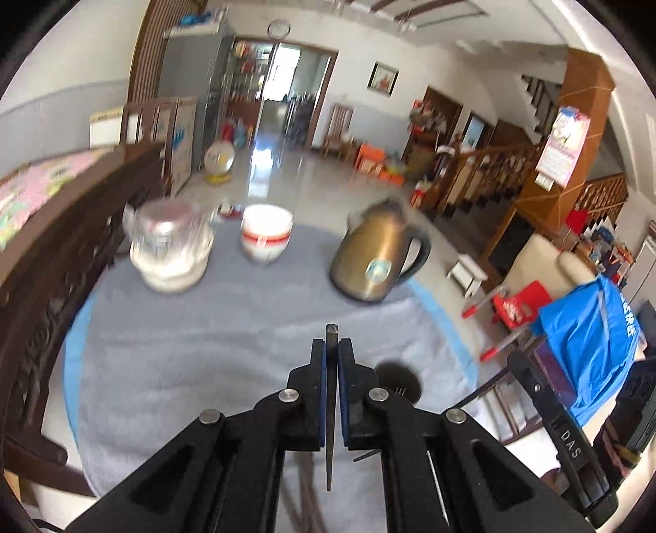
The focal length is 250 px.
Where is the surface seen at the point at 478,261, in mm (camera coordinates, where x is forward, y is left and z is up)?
(2079, -1427, 195)

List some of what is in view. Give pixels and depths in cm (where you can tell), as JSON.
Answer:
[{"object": "red chair", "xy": [517, 308], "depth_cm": 137.0}, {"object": "table", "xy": [205, 349], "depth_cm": 38.2}, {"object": "dark wooden bench", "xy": [62, 254]}, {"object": "dark chopstick", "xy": [331, 340]}, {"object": "clear lid", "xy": [170, 250]}, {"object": "bronze kettle", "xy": [377, 258], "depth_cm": 50.4}]

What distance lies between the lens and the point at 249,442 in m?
0.057

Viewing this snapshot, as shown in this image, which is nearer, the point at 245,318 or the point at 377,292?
the point at 245,318

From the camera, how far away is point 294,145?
410.4 cm

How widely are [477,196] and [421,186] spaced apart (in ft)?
2.694

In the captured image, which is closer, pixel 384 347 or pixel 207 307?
pixel 207 307

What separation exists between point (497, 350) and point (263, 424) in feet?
5.375

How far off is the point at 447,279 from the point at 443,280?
0.084 meters

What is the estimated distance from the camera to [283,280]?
0.562 m

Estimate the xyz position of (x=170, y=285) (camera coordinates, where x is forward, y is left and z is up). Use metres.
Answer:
(0.418, 0.302, -0.006)

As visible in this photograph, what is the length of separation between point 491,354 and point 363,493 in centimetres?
140.6

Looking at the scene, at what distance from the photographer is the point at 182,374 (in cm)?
33.4

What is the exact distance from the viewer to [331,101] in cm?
351.2

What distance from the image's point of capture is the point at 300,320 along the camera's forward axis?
49.0cm

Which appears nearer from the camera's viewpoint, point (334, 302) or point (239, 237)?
point (334, 302)

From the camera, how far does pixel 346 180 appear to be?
10.720ft

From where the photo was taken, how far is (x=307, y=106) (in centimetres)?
370.7
